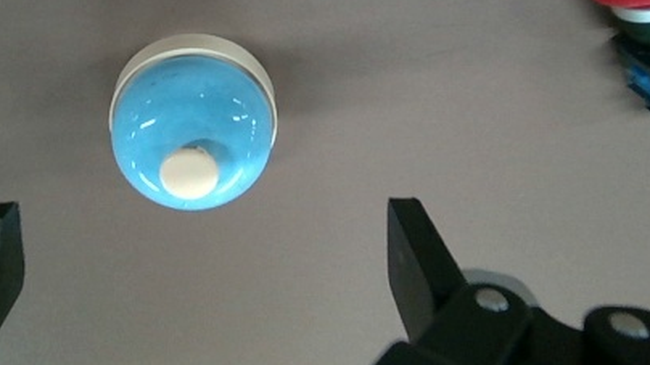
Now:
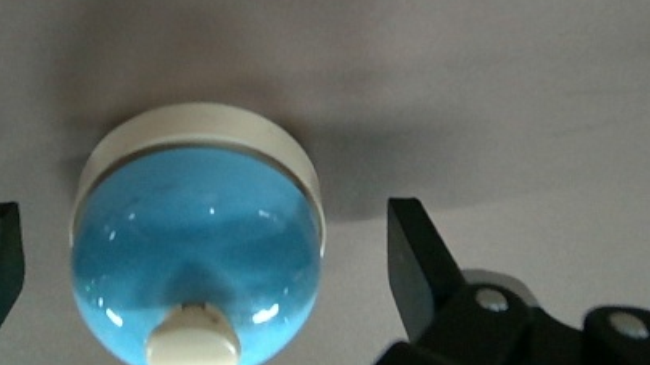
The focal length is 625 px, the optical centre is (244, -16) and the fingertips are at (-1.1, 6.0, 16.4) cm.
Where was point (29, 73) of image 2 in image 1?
[84, 12]
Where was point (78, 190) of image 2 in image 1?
[114, 92]
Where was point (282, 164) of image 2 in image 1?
[246, 69]
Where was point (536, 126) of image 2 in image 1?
[415, 49]
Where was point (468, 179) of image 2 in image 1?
[372, 87]
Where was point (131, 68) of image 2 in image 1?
[149, 8]
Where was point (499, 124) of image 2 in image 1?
[389, 47]
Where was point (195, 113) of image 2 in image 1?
[190, 37]
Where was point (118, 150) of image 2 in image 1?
[140, 61]
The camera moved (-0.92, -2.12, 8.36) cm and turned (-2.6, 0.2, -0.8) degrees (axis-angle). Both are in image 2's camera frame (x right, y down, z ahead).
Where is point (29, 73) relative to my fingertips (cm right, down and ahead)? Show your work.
In image 1: (84, 12)
Lens distortion: small
With the camera's turn undone = (84, 12) rotated by (2.6, -0.2, 0.8) degrees = (82, -19)
Disparity in y = -19 - 73 = -92 px
Pixels from centre = -19 - (-16) = -3 px
Depth = (focal length × move down - pixels from centre × move ahead) / disparity = (625 × (-2.12) - (-3) × 8.36) / (-92) = (-1325 - (-25.08)) / (-92) = -1299.92 / (-92) = 14.1 cm
Right of the camera = (x - centre x) × depth / focal length = (29 - 244) × 14.1 / 625 = -4.9 cm
Down from the camera = (y - centre y) × depth / focal length = (73 - (-16)) × 14.1 / 625 = 2.0 cm
From the fingertips = (right, down, depth) - fingertips = (-4.9, 2.0, 14.1) - (-1.1, 6.0, 16.4) = (-3.8, -4.0, -2.3) cm
Between the fingers? no
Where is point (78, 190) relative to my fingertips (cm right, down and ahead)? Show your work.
In image 1: (114, 92)
Lens distortion: small
With the camera's turn undone = (114, 92) rotated by (2.6, -0.2, 0.8) degrees = (111, 61)
Disparity in y = 61 - 190 = -129 px
Pixels from centre = 61 - (-16) = 77 px
Depth = (focal length × move down - pixels from centre × move ahead) / disparity = (625 × (-2.12) - 77 × 8.36) / (-129) = (-1325 - 643.72) / (-129) = -1968.72 / (-129) = 15.3 cm
Right of the camera = (x - centre x) × depth / focal length = (78 - 244) × 15.3 / 625 = -4.1 cm
Down from the camera = (y - centre y) × depth / focal length = (190 - (-16)) × 15.3 / 625 = 5.0 cm
From the fingertips = (right, down, depth) - fingertips = (-4.1, 5.0, 15.3) - (-1.1, 6.0, 16.4) = (-3.0, -1.0, -1.1) cm
Between the fingers? maybe
